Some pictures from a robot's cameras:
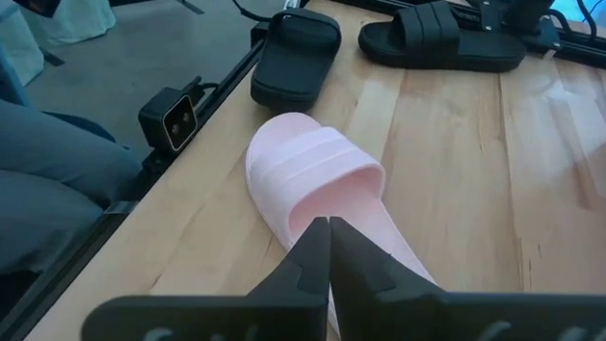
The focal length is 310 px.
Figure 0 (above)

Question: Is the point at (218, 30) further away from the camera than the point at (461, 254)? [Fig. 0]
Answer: yes

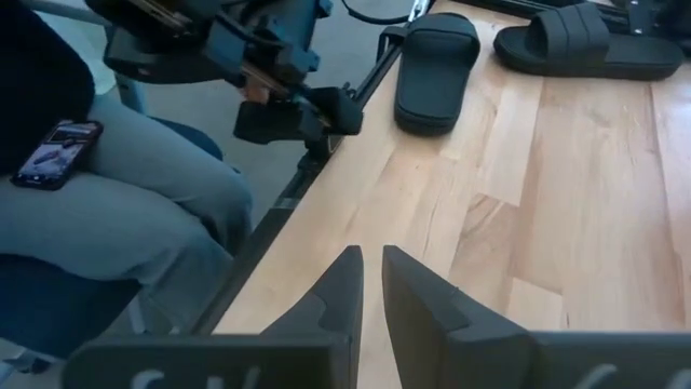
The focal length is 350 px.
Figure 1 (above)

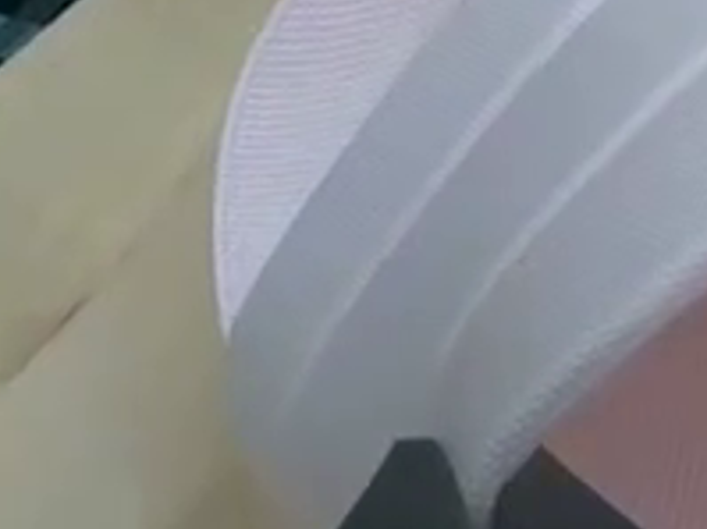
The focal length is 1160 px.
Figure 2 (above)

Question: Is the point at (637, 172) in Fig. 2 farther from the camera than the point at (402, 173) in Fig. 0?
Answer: no

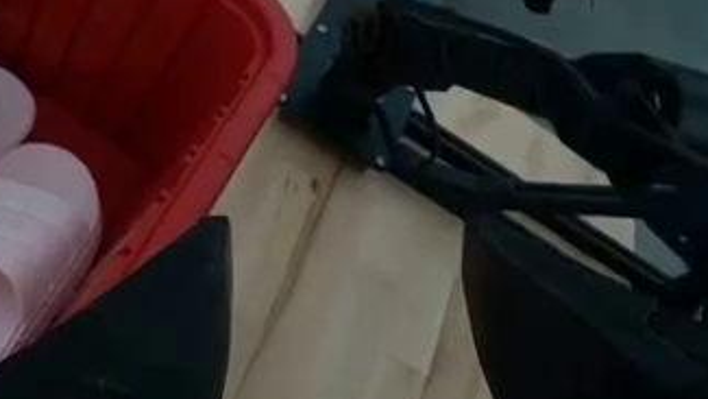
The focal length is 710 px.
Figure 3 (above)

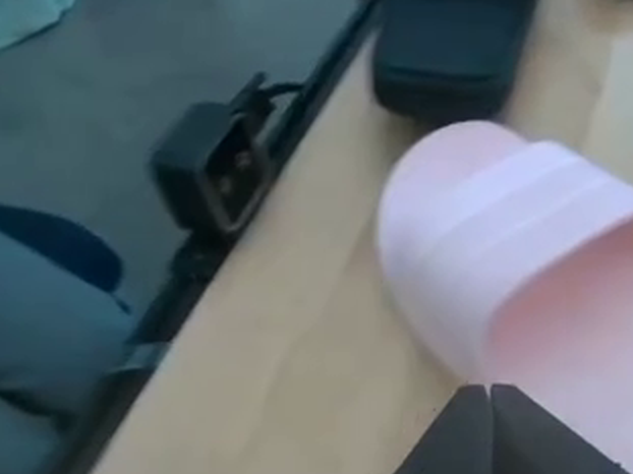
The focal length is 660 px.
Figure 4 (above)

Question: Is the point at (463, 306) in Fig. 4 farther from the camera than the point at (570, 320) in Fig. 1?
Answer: no

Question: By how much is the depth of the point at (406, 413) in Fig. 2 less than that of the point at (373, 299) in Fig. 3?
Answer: 500 millimetres

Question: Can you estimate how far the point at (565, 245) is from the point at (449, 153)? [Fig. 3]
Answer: 154 millimetres

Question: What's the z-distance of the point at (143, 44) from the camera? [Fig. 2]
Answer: 284 millimetres

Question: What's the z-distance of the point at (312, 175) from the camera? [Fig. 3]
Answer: 641 millimetres

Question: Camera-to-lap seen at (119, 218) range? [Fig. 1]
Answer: 549 millimetres

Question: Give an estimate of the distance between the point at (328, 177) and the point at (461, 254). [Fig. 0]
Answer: 142 millimetres

